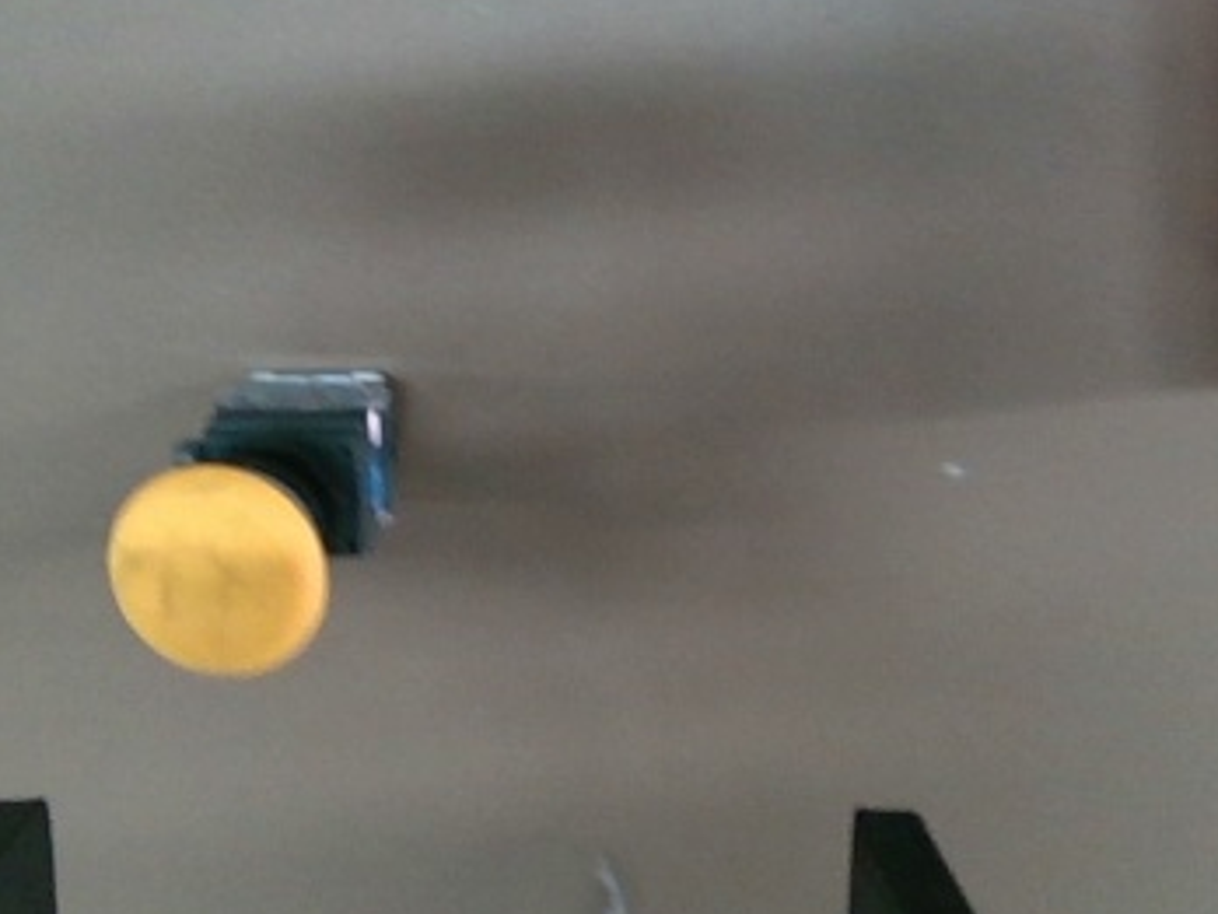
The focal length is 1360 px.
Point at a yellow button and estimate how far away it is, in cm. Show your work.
Location: (215, 555)
Edges: (110, 569), (327, 569)
Span in pixels = 327 − 110 = 217 px
Actual span ≈ 3.8 cm
Depth = focal length × actual span / span in pixels = 1360 × 3.8 / 217 = 23.8 cm
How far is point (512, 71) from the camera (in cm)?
28.6
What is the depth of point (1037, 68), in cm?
28.5
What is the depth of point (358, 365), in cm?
30.5
